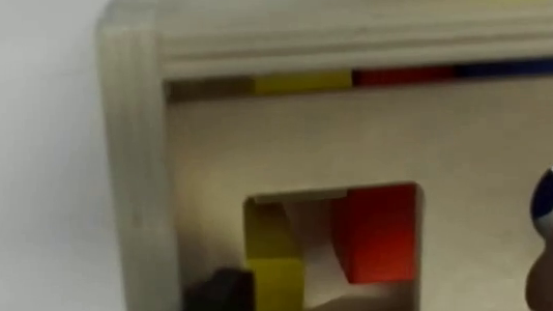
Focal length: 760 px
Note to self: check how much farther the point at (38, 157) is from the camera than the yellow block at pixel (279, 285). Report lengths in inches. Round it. I'd say 4 in.
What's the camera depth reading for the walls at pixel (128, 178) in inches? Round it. 5 in or so.
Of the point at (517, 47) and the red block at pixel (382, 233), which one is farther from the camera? The red block at pixel (382, 233) is the more distant one.
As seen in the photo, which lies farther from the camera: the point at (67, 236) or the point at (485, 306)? The more distant is the point at (67, 236).
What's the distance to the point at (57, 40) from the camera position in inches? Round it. It's about 10 in away.
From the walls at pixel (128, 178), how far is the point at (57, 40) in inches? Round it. Straight line: 6 in.
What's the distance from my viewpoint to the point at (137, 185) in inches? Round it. Maybe 5 in.
